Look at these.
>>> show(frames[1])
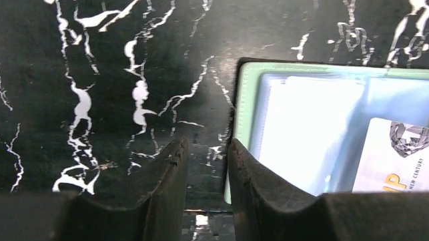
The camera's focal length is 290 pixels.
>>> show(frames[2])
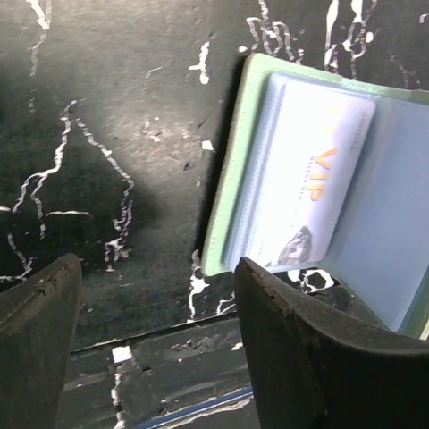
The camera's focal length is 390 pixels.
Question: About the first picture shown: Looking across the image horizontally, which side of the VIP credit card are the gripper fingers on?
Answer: left

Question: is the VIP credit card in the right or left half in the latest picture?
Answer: right

